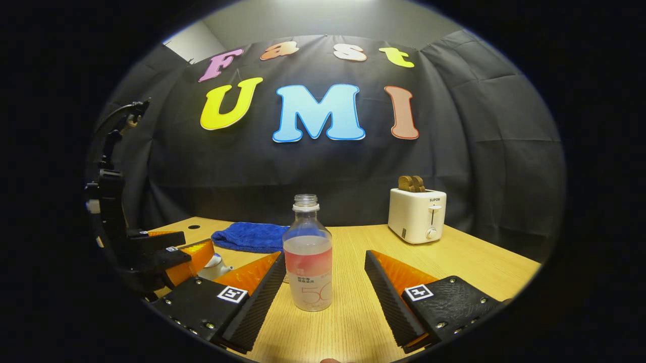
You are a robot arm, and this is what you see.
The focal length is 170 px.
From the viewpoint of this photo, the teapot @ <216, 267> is 185 millimeters away.
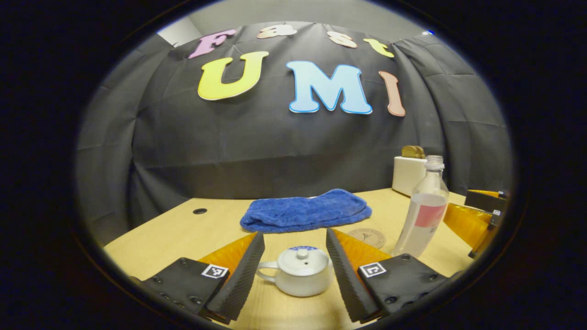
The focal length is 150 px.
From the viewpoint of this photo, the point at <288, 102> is 557 millimeters away.
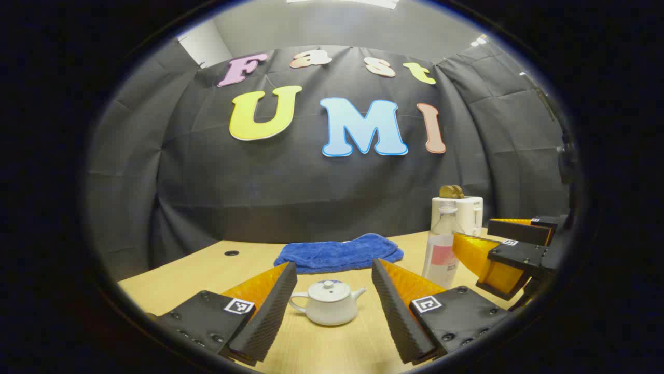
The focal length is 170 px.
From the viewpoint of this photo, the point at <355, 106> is 706 millimeters away.
